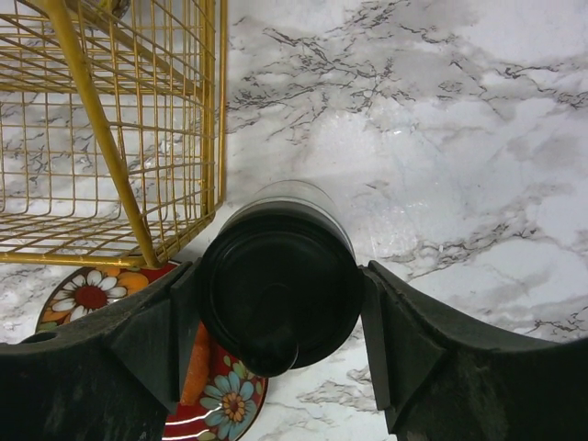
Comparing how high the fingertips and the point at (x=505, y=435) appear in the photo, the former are higher.
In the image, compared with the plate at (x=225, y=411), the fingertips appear higher.
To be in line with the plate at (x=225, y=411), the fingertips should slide 4.5 cm to the left.
